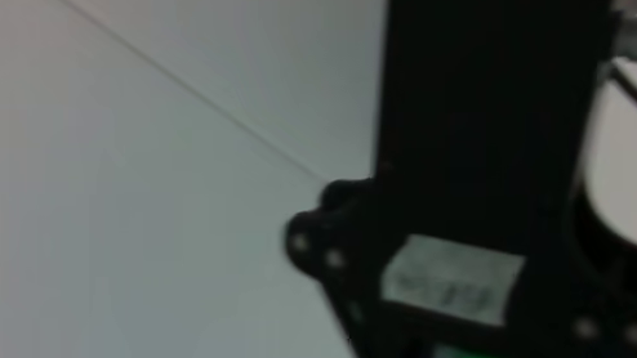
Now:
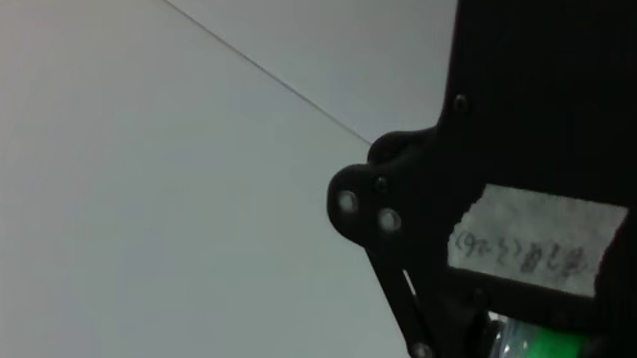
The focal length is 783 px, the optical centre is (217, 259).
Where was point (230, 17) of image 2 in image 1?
[212, 40]
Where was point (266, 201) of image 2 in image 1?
[244, 217]
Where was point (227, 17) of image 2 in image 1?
[209, 40]
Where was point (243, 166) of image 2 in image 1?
[223, 184]
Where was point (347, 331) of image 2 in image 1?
[321, 342]
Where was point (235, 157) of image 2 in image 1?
[215, 175]
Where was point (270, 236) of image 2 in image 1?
[248, 251]
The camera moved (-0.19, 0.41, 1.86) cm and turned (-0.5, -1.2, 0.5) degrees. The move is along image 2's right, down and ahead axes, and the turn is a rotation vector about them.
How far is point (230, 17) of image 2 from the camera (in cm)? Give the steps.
Same point in image 1: (212, 40)
Lens distortion: small
Without the rotation = (212, 40) rotated by (0.5, 1.2, -0.5) degrees = (226, 33)
Shift in y = 33 − 17 = 16 px
Pixels from centre = 33 − 259 = -226 px
Depth = (focal length × move down − pixels from centre × move ahead) ÷ shift = (783 × 0.41 − (-226) × 1.86) ÷ 16 = (321.03 − (-420.36)) ÷ 16 = 741.39 ÷ 16 = 46.3 cm
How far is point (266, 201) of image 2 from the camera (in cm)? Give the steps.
Same point in image 1: (244, 217)
Lens distortion: small
Without the rotation = (244, 217) rotated by (0.5, 1.2, -0.5) degrees = (260, 210)
Shift in y = 210 − 201 = 9 px, too small to triangulate
Estimated depth ≈ 42.8 cm
